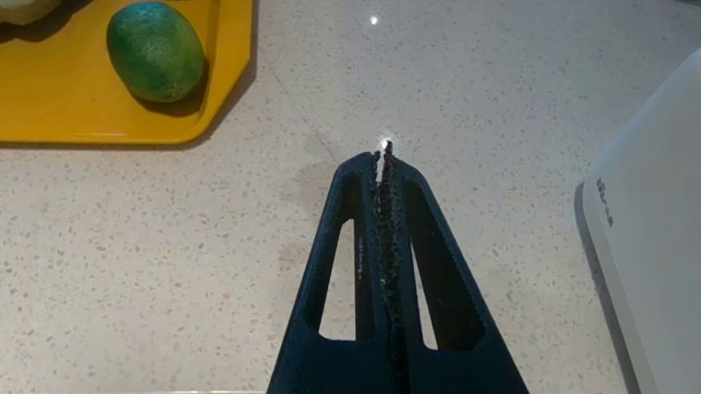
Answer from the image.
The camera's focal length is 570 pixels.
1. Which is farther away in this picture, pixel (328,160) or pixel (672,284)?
Pixel (328,160)
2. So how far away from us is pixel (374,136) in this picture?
Approximately 416 millimeters
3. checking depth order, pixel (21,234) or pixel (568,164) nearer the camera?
Pixel (21,234)
